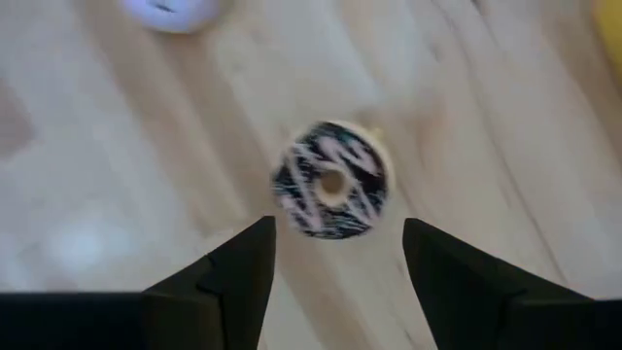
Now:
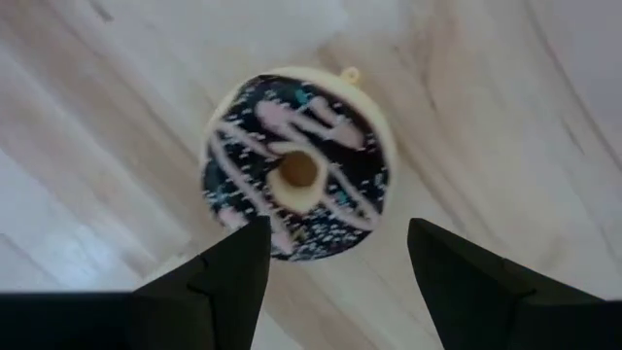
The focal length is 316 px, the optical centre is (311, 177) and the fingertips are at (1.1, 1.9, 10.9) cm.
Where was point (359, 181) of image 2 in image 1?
[369, 193]
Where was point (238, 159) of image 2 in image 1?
[301, 166]
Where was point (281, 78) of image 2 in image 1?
[337, 126]
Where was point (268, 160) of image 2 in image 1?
[318, 171]
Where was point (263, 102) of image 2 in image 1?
[324, 137]
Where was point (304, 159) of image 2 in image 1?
[338, 176]
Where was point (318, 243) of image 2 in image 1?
[338, 228]
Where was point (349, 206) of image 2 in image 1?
[361, 208]
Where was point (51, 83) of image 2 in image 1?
[194, 102]
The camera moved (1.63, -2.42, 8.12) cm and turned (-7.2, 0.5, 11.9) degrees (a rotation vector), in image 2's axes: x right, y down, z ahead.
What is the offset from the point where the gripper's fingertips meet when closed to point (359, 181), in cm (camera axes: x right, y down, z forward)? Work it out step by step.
In image 1: (369, 193)
Lens distortion: small
Without the rotation = (369, 193) rotated by (7.2, -0.5, -11.9) degrees = (364, 141)
Disparity in y = 141 − 181 = -40 px
Pixels from centre = 141 − 177 = -36 px
Depth = (focal length × move down − pixels from centre × move ahead) ÷ disparity = (316 × (-2.42) − (-36) × 8.12) ÷ (-40) = (-764.72 − (-292.32)) ÷ (-40) = -472.4 ÷ (-40) = 11.8 cm
Right of the camera = (x − centre x) × depth ÷ focal length = (359 − 311) × 11.8 ÷ 316 = 1.8 cm
Down from the camera = (y − centre y) × depth ÷ focal length = (181 − 177) × 11.8 ÷ 316 = 0.1 cm
From the fingertips = (right, down, depth) − fingertips = (1.8, 0.1, 11.8) − (1.1, 1.9, 10.9) = (0.7, -1.8, 0.9) cm
Between the fingers? maybe
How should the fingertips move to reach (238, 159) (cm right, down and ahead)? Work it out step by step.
In image 1: (301, 166)
Lens distortion: small
Without the rotation = (301, 166) rotated by (7.2, -0.5, -11.9) degrees = (292, 129)
Disparity in x = 292 − 238 = 54 px
Pixels from centre = 292 − 311 = -19 px
Depth = (focal length × move right − pixels from centre × move ahead) ÷ disparity = (316 × 1.63 − (-19) × 8.12) ÷ 54 = (515.08 − (-154.28)) ÷ 54 = 669.36 ÷ 54 = 12.4 cm
Right of the camera = (x − centre x) × depth ÷ focal length = (238 − 311) × 12.4 ÷ 316 = -2.9 cm
Down from the camera = (y − centre y) × depth ÷ focal length = (159 − 177) × 12.4 ÷ 316 = -0.7 cm
From the fingertips = (right, down, depth) − fingertips = (-2.9, -0.7, 12.4) − (1.1, 1.9, 10.9) = (-4.0, -2.6, 1.5) cm
Between the fingers? no
